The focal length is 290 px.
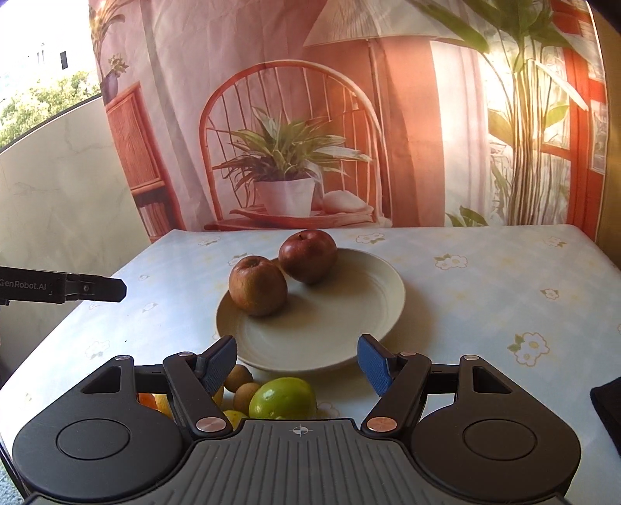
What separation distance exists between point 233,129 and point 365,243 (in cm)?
37.5

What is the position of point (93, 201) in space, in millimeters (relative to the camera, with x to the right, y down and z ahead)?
(-745, -253, 846)

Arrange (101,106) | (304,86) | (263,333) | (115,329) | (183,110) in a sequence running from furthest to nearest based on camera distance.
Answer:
1. (101,106)
2. (183,110)
3. (304,86)
4. (115,329)
5. (263,333)

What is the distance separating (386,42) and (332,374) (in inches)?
19.95

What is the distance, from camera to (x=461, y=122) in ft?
1.321

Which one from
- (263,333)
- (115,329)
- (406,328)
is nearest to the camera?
(406,328)

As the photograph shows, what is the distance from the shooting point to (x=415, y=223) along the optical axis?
1.798 feet

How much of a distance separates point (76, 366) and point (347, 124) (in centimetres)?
58.3

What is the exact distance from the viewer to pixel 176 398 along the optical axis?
6.5cm

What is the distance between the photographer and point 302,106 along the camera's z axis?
0.478 m

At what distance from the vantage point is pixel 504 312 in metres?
0.237

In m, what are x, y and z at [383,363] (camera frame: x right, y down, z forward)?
(0.031, 0.034, 0.100)

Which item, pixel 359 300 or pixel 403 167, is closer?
pixel 359 300

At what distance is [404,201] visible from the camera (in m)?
0.527

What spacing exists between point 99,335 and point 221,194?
1.435 ft

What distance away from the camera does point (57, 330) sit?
0.377 m

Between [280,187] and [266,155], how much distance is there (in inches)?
2.93

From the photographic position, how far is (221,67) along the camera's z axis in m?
0.473

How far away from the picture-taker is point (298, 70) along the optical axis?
43.7 cm

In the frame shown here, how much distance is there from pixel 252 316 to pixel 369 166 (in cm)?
36.1

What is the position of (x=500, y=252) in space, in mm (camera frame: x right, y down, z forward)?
(275, -25, 324)

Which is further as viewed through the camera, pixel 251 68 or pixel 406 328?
pixel 251 68

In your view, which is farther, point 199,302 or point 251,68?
point 251,68
